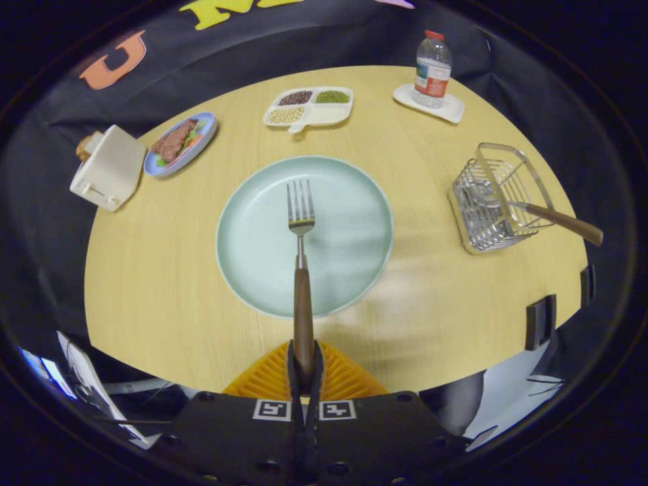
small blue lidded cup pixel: not in view
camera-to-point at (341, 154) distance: 11 in
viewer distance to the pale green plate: 10 in
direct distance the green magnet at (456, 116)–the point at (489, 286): no green magnet in this image
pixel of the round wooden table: (158, 270)
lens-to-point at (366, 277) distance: 8 in
